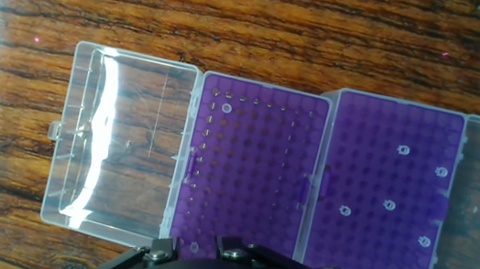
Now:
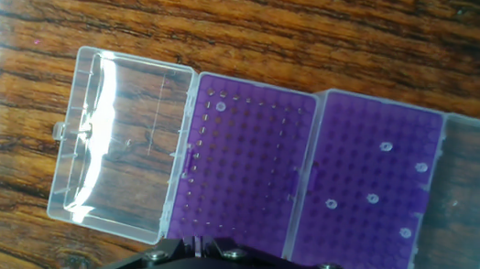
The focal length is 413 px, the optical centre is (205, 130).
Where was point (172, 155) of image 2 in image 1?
[174, 158]
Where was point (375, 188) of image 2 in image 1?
[391, 193]
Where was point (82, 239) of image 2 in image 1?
[80, 245]
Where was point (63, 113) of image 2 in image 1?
[60, 113]
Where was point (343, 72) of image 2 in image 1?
[356, 71]
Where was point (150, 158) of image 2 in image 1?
[151, 160]
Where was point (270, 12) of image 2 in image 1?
[279, 6]
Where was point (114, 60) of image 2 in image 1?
[115, 57]
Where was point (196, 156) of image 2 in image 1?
[199, 159]
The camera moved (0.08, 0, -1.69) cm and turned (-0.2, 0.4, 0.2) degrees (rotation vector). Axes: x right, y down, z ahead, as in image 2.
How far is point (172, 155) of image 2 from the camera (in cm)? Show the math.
In image 1: (174, 158)
Lens distortion: small
With the camera's turn undone = (174, 158) rotated by (0.2, -0.4, -0.2) degrees = (171, 157)
Disparity in y = 157 − 155 = 2 px, too small to triangulate
Depth by eye ≈ 31.9 cm
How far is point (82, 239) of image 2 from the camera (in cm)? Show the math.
In image 1: (80, 245)
Lens distortion: small
With the camera's turn undone = (80, 245) rotated by (0.2, -0.4, -0.2) degrees = (77, 244)
Disparity in x = 77 − 82 = -5 px, too small to triangulate
Depth by eye ≈ 32.4 cm
